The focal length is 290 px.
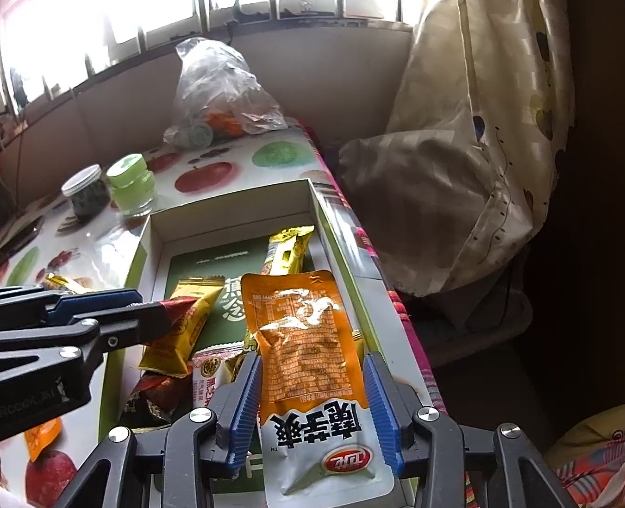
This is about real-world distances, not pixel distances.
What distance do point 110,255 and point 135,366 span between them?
162mm

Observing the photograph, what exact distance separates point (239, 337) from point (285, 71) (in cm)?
54.7

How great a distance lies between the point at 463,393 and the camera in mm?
607

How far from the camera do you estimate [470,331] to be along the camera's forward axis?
0.523m

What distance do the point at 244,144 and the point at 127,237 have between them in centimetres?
24.1

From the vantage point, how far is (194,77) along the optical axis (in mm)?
365

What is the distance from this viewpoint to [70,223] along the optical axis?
0.323 meters

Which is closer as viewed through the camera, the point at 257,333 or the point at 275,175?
the point at 257,333

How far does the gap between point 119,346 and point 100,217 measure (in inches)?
12.72

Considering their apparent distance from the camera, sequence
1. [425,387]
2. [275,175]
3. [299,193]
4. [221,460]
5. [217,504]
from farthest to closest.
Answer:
[275,175] > [299,193] > [425,387] > [217,504] > [221,460]

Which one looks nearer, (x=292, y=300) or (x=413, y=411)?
(x=413, y=411)

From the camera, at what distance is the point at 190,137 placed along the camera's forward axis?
43.6 cm

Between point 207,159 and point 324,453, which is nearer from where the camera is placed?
point 324,453

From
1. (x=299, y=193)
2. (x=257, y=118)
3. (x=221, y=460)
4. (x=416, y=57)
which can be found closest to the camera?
(x=221, y=460)

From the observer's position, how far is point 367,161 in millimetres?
553

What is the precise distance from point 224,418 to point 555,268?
2.418 ft

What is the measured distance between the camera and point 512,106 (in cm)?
33.5

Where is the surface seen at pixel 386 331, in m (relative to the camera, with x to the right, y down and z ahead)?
(0.046, 0.047, 0.168)

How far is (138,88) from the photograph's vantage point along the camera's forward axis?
44.5 cm

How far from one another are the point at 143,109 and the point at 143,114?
1.2cm

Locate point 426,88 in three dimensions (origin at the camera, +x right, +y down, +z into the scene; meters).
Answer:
(0.234, -0.353, 0.491)

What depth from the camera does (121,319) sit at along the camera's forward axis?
103 millimetres

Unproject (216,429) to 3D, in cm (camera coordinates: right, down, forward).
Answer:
(-2.8, 4.9, 6.7)
